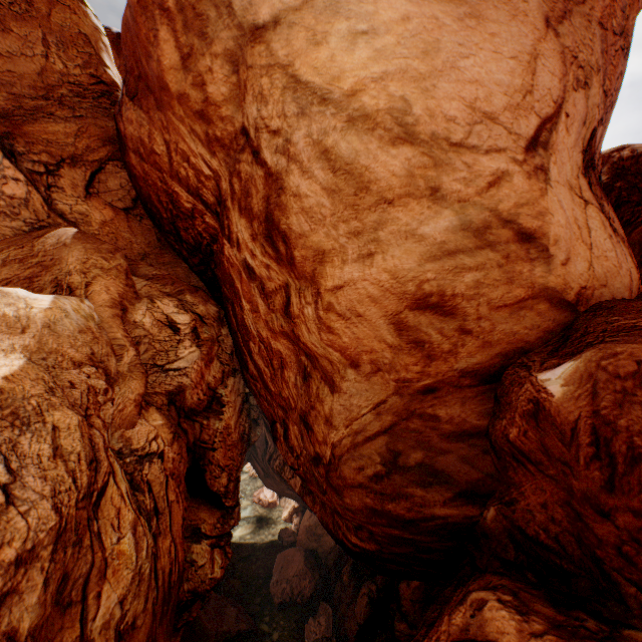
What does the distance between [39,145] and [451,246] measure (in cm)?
1643

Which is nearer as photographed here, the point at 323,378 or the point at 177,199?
the point at 323,378

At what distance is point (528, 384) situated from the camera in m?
7.93

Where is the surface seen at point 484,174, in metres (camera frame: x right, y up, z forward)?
(3.87, 3.49, 7.62)

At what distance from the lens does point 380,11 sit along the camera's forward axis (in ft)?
23.2

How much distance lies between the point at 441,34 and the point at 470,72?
3.44 feet

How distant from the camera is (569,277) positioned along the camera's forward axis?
328 inches

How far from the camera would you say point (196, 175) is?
39.4 ft

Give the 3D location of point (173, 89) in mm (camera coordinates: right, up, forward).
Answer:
(-4577, 7152, 9930)

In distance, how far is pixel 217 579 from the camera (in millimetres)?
12531

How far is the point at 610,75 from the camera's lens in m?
9.94

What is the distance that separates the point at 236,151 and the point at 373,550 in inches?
573

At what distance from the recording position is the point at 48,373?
24.6ft

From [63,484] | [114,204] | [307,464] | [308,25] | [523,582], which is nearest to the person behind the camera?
[63,484]

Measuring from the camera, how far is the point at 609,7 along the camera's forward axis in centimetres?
955

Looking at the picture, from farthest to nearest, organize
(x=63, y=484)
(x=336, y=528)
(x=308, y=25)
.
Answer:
1. (x=336, y=528)
2. (x=308, y=25)
3. (x=63, y=484)

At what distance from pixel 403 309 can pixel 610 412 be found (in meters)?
4.56

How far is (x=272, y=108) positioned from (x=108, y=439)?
946cm

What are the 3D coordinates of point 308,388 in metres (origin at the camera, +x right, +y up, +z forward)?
(-0.40, -2.17, 10.28)

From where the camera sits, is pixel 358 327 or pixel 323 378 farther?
pixel 323 378

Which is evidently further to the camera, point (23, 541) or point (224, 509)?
point (224, 509)

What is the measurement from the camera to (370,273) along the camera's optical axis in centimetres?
788

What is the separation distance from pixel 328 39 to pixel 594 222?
8.63 m
